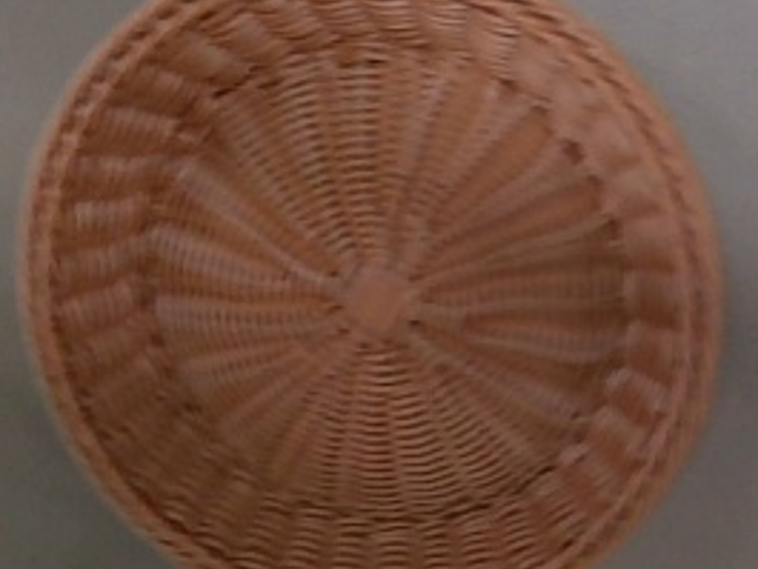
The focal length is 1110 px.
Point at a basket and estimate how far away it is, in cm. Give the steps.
Pixel: (376, 273)
Opposite edges: (24, 285), (719, 285)
Size in pixels = 719 − 24 = 695 px
True size ≈ 28.9 cm
Distance from the camera = focal length × true size / size in pixels = 1110 × 28.9 / 695 = 46.2 cm
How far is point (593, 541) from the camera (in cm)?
47.8
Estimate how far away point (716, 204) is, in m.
0.479
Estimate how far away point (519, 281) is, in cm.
48.9
